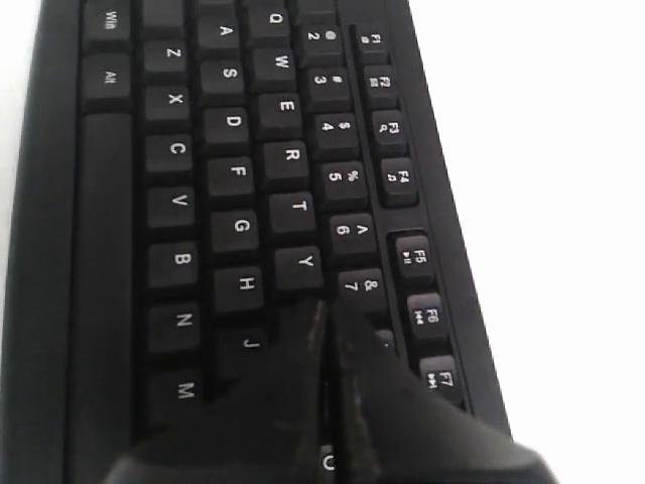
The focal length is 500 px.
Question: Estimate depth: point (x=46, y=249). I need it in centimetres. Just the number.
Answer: 15.1

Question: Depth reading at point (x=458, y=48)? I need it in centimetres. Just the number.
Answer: 21.6

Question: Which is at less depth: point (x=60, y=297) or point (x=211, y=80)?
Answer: point (x=60, y=297)

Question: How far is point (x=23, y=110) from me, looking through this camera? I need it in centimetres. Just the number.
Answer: 17.6

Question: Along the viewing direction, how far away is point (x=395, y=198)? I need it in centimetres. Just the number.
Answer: 16.8

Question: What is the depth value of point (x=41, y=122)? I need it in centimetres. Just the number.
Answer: 16.6

